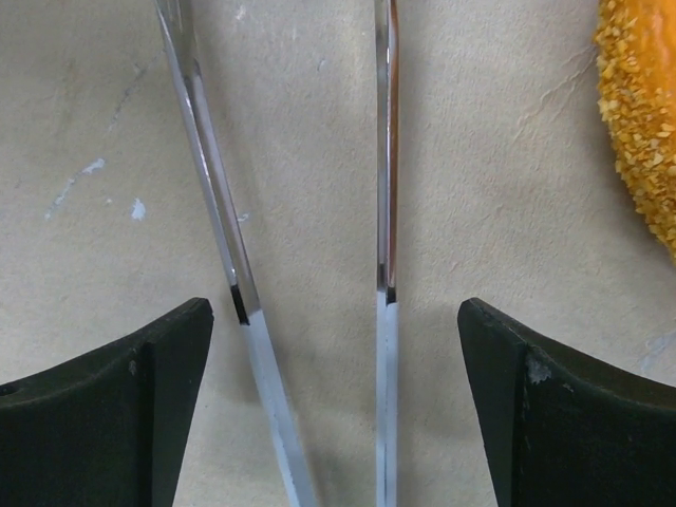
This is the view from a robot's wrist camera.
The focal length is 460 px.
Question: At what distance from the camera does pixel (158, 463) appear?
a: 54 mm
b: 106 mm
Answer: b

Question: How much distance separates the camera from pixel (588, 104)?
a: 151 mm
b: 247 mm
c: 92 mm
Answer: a

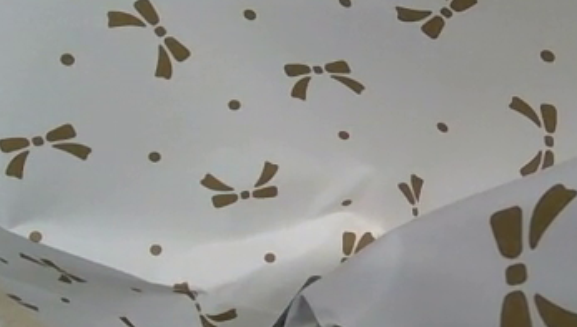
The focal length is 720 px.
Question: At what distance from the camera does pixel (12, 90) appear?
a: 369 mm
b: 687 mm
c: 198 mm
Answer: c

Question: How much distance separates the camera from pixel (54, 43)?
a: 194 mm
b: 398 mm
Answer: a

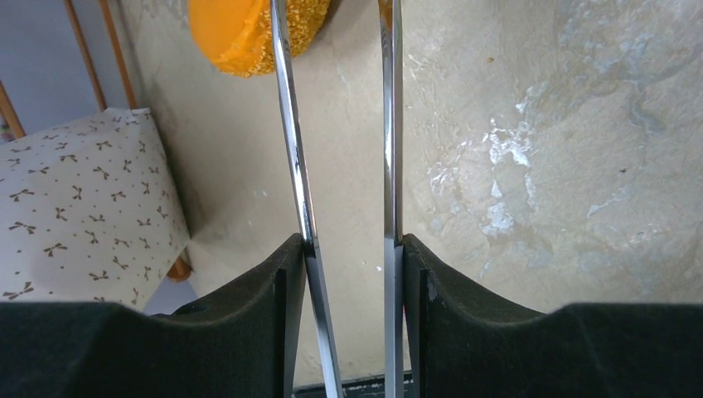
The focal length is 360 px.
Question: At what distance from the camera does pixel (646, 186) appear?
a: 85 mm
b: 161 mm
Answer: b

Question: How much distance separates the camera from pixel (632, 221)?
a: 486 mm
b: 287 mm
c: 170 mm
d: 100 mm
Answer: c

